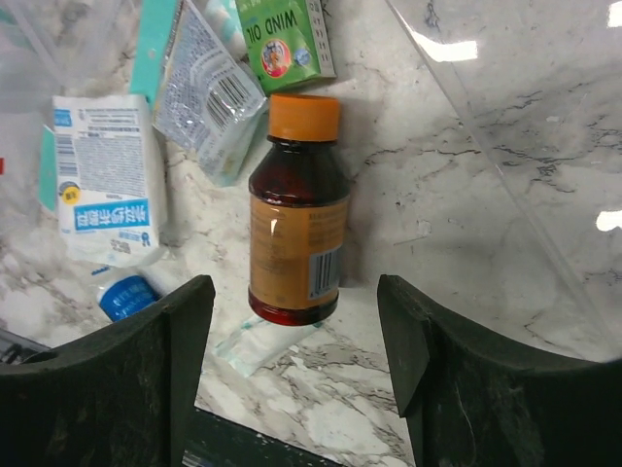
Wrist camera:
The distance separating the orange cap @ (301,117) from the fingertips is 64 mm.
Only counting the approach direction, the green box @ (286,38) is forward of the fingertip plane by 79 mm.
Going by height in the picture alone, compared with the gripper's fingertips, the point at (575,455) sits lower.
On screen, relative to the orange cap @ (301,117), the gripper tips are lower.
